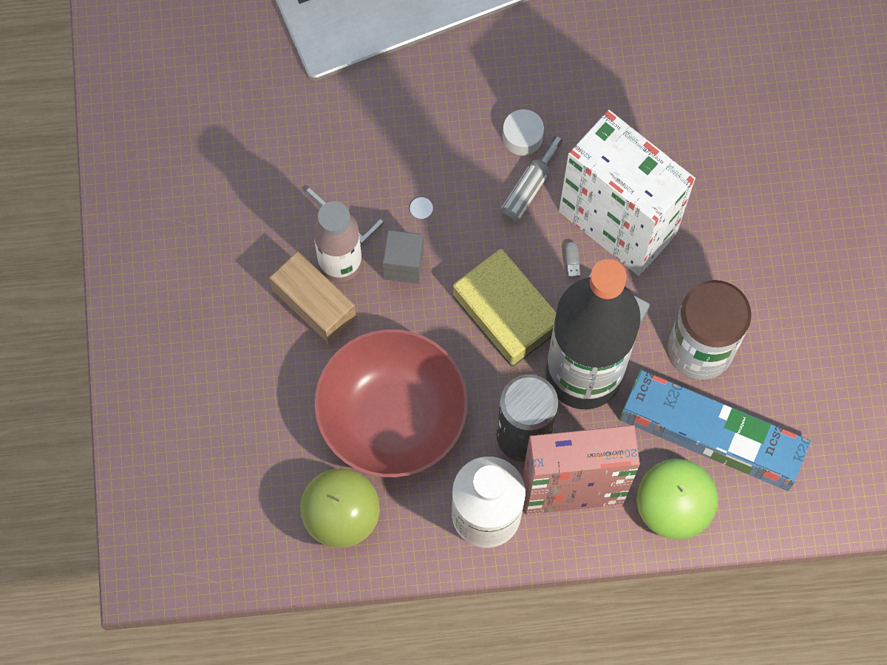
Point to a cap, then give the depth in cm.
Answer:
(522, 132), 207.0 cm

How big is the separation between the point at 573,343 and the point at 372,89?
0.425 metres

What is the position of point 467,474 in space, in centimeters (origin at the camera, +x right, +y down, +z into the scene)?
(2.2, 13.1, 187.8)

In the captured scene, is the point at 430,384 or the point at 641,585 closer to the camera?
the point at 430,384

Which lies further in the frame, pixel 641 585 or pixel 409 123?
pixel 641 585

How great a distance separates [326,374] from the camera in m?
1.976

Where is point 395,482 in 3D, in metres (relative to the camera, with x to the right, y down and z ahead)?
(-0.047, 0.145, 1.989)

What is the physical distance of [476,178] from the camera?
2.081 m

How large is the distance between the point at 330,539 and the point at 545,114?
50.2cm

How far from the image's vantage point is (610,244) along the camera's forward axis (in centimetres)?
203.8

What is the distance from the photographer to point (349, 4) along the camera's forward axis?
2.123m

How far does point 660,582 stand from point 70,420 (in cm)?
78.2

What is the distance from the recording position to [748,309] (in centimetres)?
191.4

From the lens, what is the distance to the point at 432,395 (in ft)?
6.582

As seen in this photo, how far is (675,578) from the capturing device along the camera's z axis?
257.9 cm

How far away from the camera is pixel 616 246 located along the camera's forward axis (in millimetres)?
2027

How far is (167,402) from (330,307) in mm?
187

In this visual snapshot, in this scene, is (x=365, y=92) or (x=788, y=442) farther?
(x=365, y=92)
